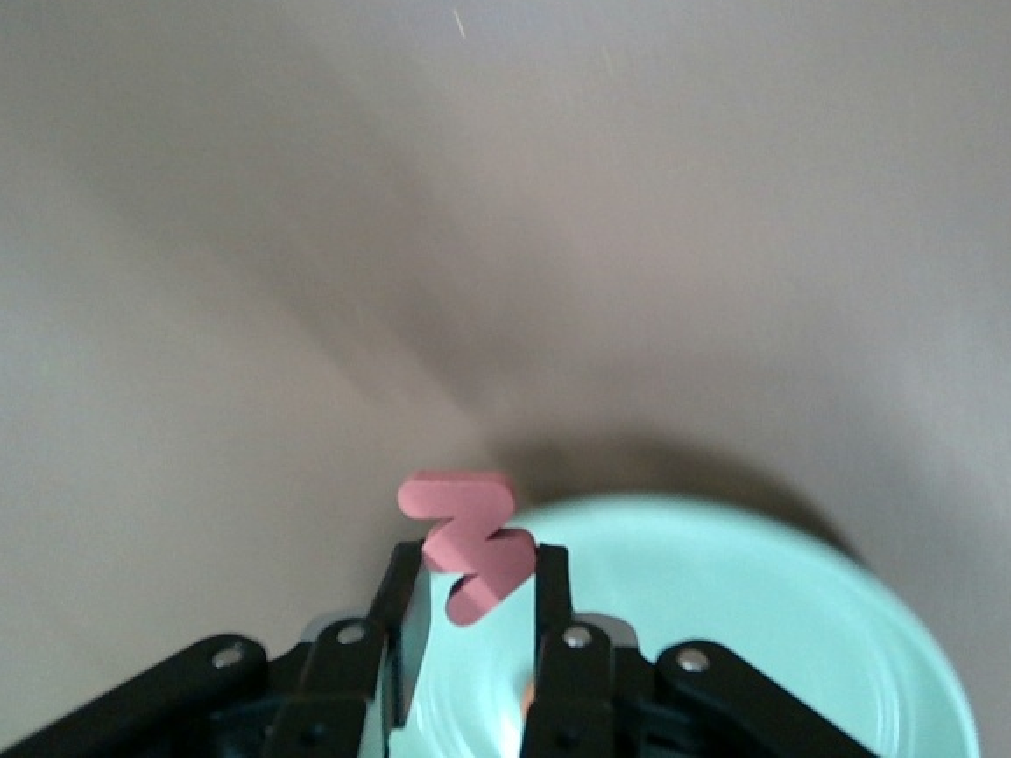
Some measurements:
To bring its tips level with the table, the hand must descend 6.7 centimeters.
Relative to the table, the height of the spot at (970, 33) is 0.0 centimeters.
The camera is 20.3 centimeters above the table.
